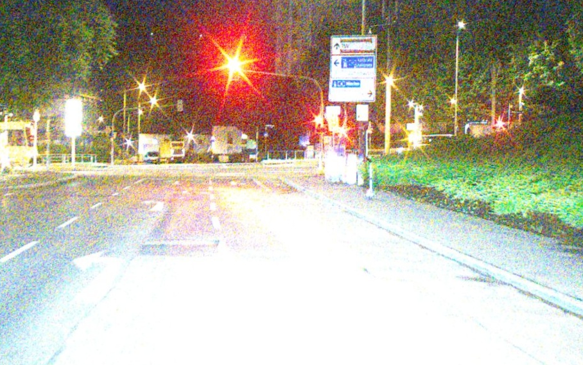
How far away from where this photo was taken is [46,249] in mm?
15124

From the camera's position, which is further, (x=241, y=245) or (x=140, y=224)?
(x=140, y=224)

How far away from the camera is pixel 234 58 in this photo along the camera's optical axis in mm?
57409

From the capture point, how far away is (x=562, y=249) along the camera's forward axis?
1598 centimetres

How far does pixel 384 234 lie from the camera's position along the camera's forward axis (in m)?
19.6

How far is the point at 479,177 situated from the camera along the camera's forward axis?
29.5 metres

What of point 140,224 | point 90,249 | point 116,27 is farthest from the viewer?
point 116,27

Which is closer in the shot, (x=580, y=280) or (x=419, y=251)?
(x=580, y=280)

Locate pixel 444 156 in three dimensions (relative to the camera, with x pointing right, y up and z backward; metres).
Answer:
(4.82, 0.78, -32.54)

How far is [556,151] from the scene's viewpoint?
83.0 feet

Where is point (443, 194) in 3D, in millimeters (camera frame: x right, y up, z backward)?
(4296, -314, -29126)

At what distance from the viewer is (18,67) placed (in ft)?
125

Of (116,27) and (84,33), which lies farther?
(116,27)

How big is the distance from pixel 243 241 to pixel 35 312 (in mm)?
7698

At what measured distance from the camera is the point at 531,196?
2191 cm

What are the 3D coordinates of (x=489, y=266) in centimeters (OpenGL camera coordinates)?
(277, -111, -1447)

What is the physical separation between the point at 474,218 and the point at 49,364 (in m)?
16.1

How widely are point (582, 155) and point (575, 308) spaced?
1452 cm

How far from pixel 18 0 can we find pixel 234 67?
17.3 meters

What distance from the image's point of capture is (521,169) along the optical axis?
26152mm

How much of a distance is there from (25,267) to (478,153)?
847 inches

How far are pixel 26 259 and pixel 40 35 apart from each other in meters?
25.4

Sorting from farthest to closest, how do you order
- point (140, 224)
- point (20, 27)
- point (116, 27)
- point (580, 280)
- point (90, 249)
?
point (116, 27)
point (20, 27)
point (140, 224)
point (90, 249)
point (580, 280)
